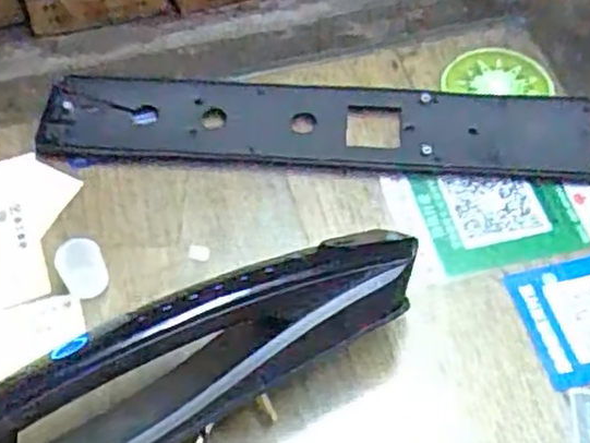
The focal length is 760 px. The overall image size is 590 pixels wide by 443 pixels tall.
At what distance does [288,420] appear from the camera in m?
0.444

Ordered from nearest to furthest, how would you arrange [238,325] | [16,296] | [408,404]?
[238,325]
[408,404]
[16,296]

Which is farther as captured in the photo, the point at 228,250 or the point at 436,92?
the point at 436,92

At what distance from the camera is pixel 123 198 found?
54.0 cm

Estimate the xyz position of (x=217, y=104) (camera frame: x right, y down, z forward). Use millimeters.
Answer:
(-61, -92, 597)

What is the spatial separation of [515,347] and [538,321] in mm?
27

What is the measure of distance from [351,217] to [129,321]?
195 mm

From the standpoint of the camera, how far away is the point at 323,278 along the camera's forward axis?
1.381ft

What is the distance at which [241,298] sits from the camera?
15.91 inches

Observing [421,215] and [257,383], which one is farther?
[421,215]

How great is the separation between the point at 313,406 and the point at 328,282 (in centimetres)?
8.1

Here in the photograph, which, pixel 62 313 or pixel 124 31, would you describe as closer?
pixel 62 313

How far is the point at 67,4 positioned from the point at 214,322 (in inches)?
71.02

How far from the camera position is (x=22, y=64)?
1.997 metres

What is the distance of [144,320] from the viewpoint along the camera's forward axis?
40.5 cm

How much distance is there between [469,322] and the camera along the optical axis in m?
0.491

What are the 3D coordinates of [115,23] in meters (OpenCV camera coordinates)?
(-0.502, -0.552, 2.108)

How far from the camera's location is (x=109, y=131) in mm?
580

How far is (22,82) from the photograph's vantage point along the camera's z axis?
196.8 cm

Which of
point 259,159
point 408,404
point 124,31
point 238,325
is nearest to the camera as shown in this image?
point 238,325

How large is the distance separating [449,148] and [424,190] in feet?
0.143

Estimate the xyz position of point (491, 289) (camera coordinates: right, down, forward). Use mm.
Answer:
(130, 45, 509)

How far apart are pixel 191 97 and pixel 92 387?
28.2cm
